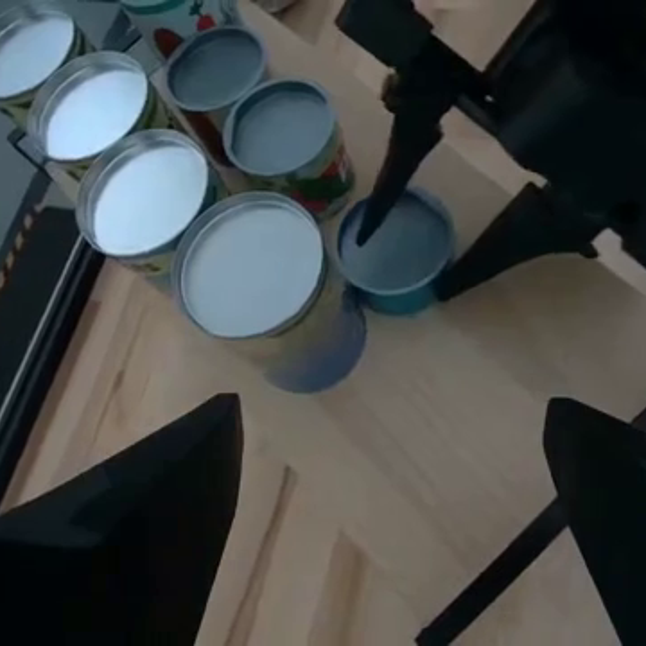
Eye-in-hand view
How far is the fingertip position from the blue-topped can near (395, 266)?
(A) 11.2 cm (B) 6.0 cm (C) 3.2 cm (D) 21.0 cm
D
